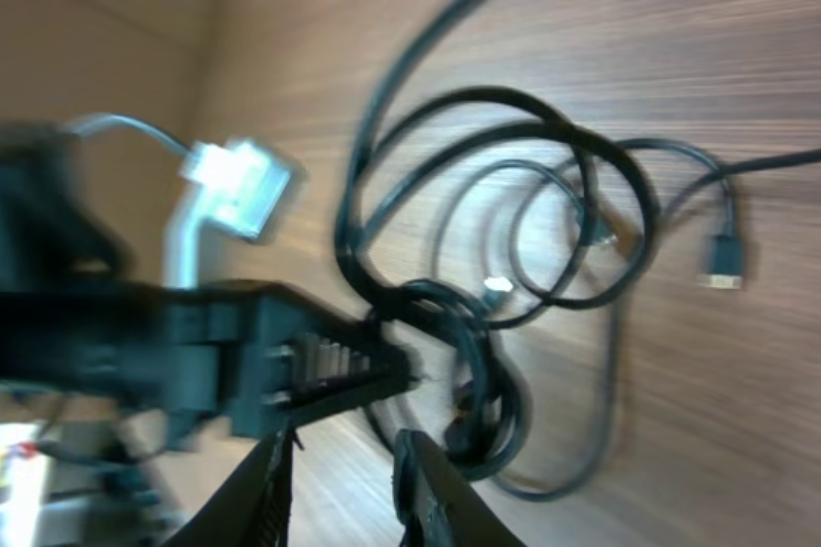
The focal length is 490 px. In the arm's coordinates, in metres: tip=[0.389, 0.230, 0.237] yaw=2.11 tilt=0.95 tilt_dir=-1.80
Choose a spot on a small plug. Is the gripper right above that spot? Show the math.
Small plug: at (724, 266)
Going straight down, the gripper lands at: (672, 393)
Gap right in the picture ≈ 0.031 m
Gap up in the picture ≈ 0.068 m
Picture right, in the arm's axes = (cos(yaw), sin(yaw)) = (cos(2.11), sin(2.11)) = (-0.513, 0.858)
Picture up, in the arm's axes = (-sin(yaw), cos(yaw)) = (-0.858, -0.513)
Move = gap right × picture right + gap up × picture up = 0.031 × (-0.513, 0.858) + 0.068 × (-0.858, -0.513) = (-0.074, -0.008) m
Target = tip + move = (0.389, 0.230) + (-0.074, -0.008) = (0.315, 0.222) m
Length of the move = √((-0.074)² + (-0.008)²) = 0.074 m
Lined up (within 0.02 m)? 0.074 ≥ 0.02, so no
